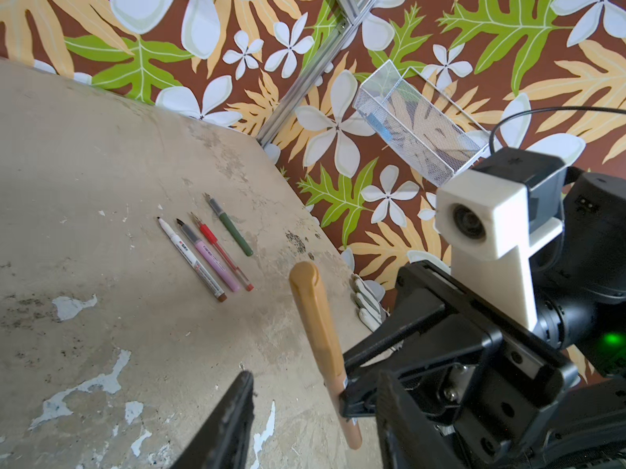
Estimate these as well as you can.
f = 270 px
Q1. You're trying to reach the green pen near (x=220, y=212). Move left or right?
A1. left

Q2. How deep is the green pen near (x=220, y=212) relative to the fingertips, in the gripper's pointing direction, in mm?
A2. around 343 millimeters

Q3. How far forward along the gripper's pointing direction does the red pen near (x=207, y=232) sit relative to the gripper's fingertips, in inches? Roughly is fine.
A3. around 11 inches

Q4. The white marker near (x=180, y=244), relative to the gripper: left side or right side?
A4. left

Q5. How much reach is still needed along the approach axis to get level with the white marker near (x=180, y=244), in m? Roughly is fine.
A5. around 0.24 meters

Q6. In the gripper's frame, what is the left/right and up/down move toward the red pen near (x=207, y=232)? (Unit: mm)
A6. left 156 millimeters, down 83 millimeters

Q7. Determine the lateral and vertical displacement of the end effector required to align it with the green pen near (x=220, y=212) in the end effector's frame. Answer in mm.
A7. left 155 millimeters, down 78 millimeters

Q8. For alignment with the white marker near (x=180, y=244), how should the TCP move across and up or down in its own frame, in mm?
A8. left 170 millimeters, down 74 millimeters

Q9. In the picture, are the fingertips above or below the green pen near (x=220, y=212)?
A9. below

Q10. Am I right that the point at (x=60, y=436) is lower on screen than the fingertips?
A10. yes

